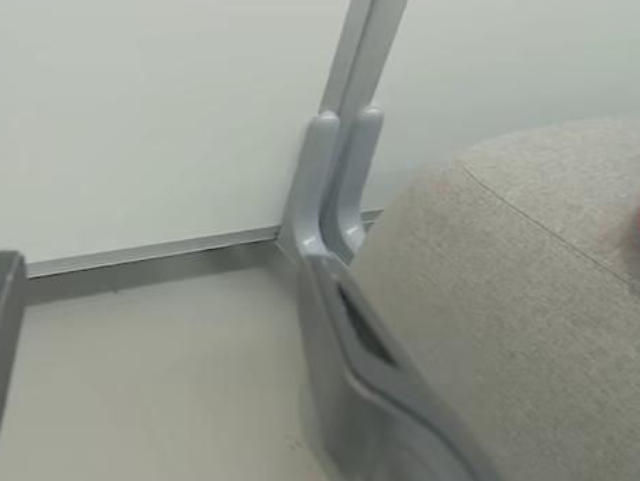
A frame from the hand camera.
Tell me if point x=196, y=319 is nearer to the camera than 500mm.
no
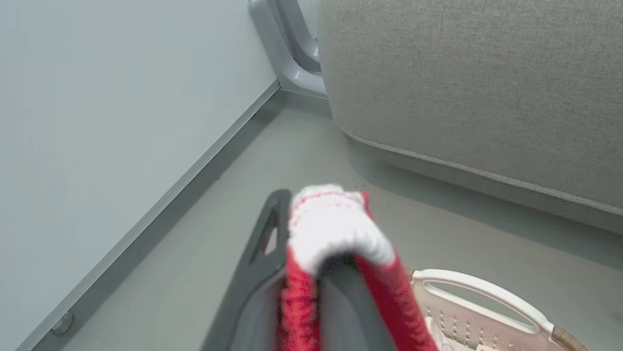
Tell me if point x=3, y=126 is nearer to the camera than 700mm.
yes
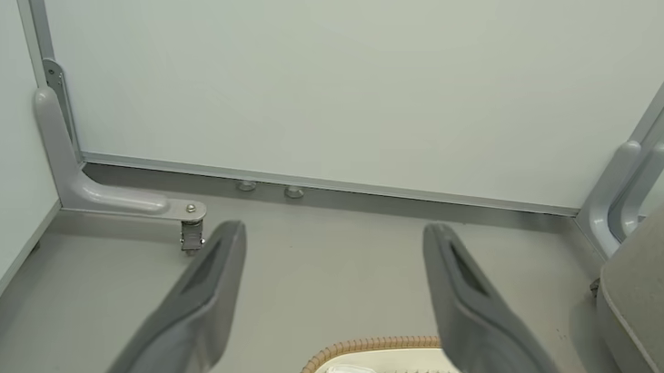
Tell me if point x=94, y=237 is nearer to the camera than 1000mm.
yes
